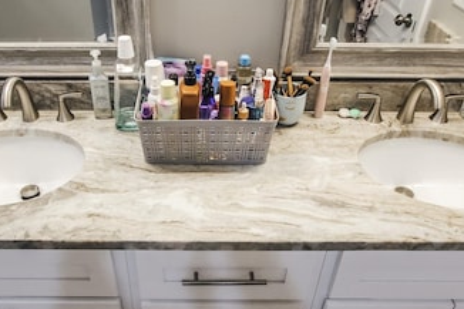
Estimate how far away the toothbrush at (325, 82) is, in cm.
107.9
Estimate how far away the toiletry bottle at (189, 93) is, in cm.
88.8
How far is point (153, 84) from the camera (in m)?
0.96
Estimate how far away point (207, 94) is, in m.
0.93
